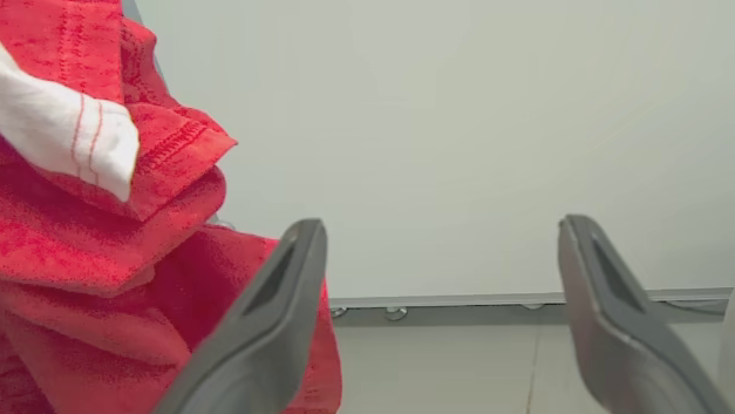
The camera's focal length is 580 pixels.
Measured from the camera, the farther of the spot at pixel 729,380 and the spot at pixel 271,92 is the spot at pixel 271,92.
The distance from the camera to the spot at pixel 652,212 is 30 in.
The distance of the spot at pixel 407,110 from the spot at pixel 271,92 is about 8 in.
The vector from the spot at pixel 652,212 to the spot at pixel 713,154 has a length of 4 in.
